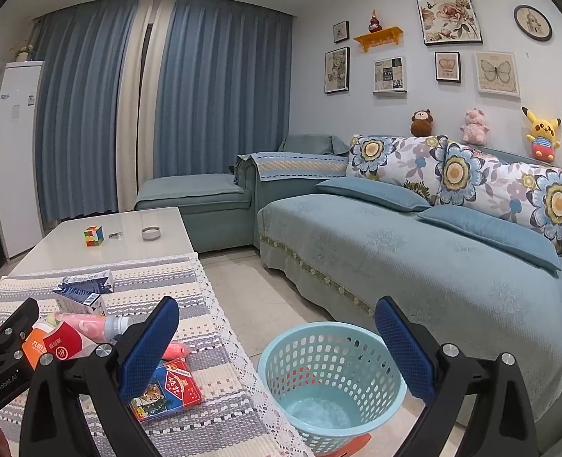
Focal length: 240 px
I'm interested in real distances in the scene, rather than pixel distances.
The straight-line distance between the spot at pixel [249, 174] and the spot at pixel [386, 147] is 0.86 m.
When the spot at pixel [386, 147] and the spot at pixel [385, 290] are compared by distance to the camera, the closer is the spot at pixel [385, 290].
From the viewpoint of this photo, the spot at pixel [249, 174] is 1.51 m away.
